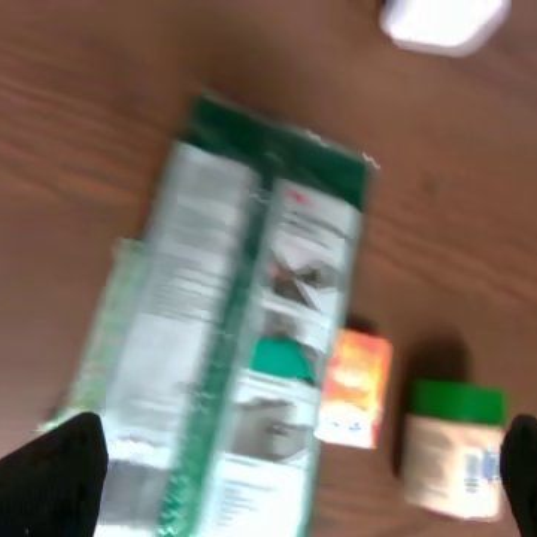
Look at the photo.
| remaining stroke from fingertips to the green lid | 17.8 cm |
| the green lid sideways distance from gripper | 10.6 cm right |
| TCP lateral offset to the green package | 3.0 cm left |
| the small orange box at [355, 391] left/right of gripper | right |
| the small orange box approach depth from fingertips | 18.8 cm |
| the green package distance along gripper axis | 19.2 cm |
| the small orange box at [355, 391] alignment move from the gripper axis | 3.8 cm right, 14.7 cm down |
